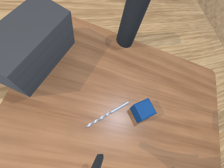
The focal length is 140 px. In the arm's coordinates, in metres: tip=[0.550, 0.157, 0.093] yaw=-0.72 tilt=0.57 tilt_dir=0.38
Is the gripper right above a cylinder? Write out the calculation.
Cylinder: at (134, 12)
Going straight down, the gripper lands at: (141, 152)
Offset right in the image ≈ -0.025 m
Offset up in the image ≈ 0.146 m
Image right, in the arm's axes = (cos(yaw), sin(yaw)) = (cos(-0.72), sin(-0.72)) = (0.752, -0.659)
Image up, in the arm's axes = (-sin(yaw), cos(yaw)) = (0.659, 0.752)
Move = offset right × image right + offset up × image up = -0.025 × (0.752, -0.659) + 0.146 × (0.659, 0.752) = (0.077, 0.126) m
Goal = tip + move = (0.550, 0.157) + (0.077, 0.126) = (0.627, 0.283) m
Distance to move = √(0.077² + 0.126²) = 0.148 m
Lined up (within 0.02 m)? 0.148 ≥ 0.02, so no
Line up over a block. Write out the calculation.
Block: at (25, 44)
Going straight down, the gripper lands at: (141, 152)
Offset right in the image ≈ -0.117 m
Offset up in the image ≈ 0.089 m
Image right, in the arm's axes = (cos(yaw), sin(yaw)) = (cos(-0.72), sin(-0.72)) = (0.752, -0.659)
Image up, in the arm's axes = (-sin(yaw), cos(yaw)) = (0.659, 0.752)
Move = offset right × image right + offset up × image up = -0.117 × (0.752, -0.659) + 0.089 × (0.659, 0.752) = (-0.029, 0.144) m
Goal = tip + move = (0.550, 0.157) + (-0.029, 0.144) = (0.521, 0.301) m
Distance to move = √((-0.029)² + 0.144²) = 0.147 m
Lined up to begin with (within 0.02 m)? 0.147 ≥ 0.02, so no
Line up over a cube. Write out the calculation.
Cube: at (143, 110)
Going straight down, the gripper lands at: (141, 152)
Offset right in the image ≈ -0.005 m
Offset up in the image ≈ 0.046 m
Image right, in the arm's axes = (cos(yaw), sin(yaw)) = (cos(-0.72), sin(-0.72)) = (0.752, -0.659)
Image up, in the arm's axes = (-sin(yaw), cos(yaw)) = (0.659, 0.752)
Move = offset right × image right + offset up × image up = -0.005 × (0.752, -0.659) + 0.046 × (0.659, 0.752) = (0.027, 0.038) m
Goal = tip + move = (0.550, 0.157) + (0.027, 0.038) = (0.577, 0.195) m
Distance to move = √(0.027² + 0.038²) = 0.047 m
Lined up to begin with (within 0.02 m)? 0.047 ≥ 0.02, so no
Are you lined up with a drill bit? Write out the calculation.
Drill bit: at (108, 113)
Going straight down, the gripper lands at: (141, 152)
Offset right in the image ≈ -0.041 m
Offset up in the image ≈ 0.044 m
Image right, in the arm's axes = (cos(yaw), sin(yaw)) = (cos(-0.72), sin(-0.72)) = (0.752, -0.659)
Image up, in the arm's axes = (-sin(yaw), cos(yaw)) = (0.659, 0.752)
Move = offset right × image right + offset up × image up = -0.041 × (0.752, -0.659) + 0.044 × (0.659, 0.752) = (-0.002, 0.060) m
Goal = tip + move = (0.550, 0.157) + (-0.002, 0.060) = (0.548, 0.217) m
Distance to move = √((-0.002)² + 0.060²) = 0.060 m
Lined up (within 0.02 m)? 0.060 ≥ 0.02, so no
